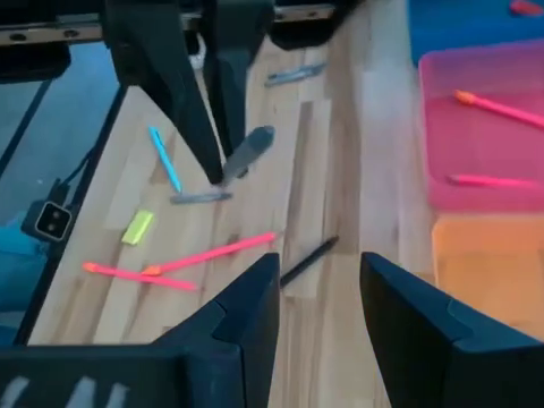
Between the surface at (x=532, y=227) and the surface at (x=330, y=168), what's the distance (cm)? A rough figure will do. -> 23
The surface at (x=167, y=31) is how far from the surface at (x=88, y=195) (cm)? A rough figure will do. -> 47
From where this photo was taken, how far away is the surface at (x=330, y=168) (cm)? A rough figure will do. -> 47
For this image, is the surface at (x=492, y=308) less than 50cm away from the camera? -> yes
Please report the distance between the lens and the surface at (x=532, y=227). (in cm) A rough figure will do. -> 32
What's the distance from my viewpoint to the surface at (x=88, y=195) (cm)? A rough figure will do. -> 56
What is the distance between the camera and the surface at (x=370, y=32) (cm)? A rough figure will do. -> 57
